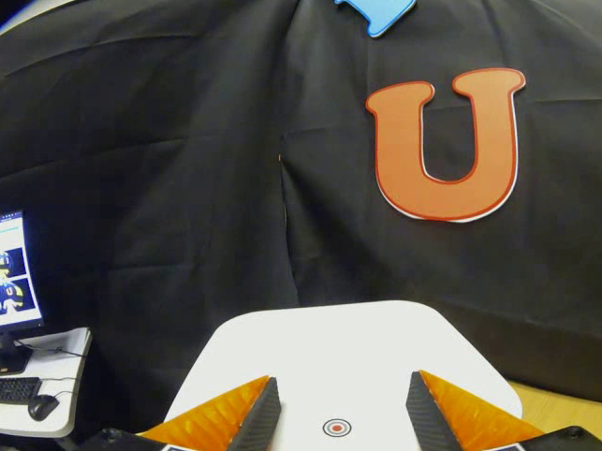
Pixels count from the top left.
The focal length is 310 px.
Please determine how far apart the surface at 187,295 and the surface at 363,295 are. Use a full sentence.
The estimated distance from the surface at 363,295 to the surface at 187,295 is 43.2 centimetres.

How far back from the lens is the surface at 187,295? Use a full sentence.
The camera sees the surface at 187,295 at a depth of 69.7 centimetres.

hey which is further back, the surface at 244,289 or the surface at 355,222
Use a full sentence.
Comparing how far the surface at 244,289 and the surface at 355,222 are from the camera, the farther is the surface at 244,289.

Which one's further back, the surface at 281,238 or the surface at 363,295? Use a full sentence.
When the surface at 281,238 and the surface at 363,295 are compared by camera distance, the farther is the surface at 281,238.

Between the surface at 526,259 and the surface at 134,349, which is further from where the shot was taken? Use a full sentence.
Out of the surface at 134,349 and the surface at 526,259, the one further from the camera is the surface at 134,349.

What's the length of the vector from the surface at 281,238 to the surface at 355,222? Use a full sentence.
The surface at 355,222 lies at a distance from the surface at 281,238 of about 22.1 centimetres.

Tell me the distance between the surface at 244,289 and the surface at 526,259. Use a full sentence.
The 3D distance between the surface at 244,289 and the surface at 526,259 comes to 62.4 centimetres.

